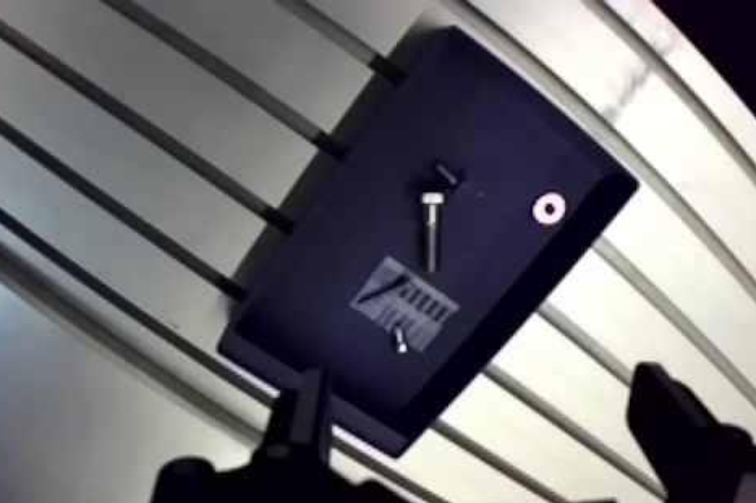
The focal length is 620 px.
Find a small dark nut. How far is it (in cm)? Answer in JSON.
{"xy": [447, 170], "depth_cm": 31.1}
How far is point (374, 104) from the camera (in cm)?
30.8
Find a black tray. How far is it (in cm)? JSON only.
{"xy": [339, 275], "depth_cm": 33.9}
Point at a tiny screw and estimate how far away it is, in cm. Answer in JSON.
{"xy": [400, 342], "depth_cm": 35.0}
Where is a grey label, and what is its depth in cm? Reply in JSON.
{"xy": [408, 298], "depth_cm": 34.4}
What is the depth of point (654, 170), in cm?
32.2
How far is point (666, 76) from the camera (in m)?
0.301
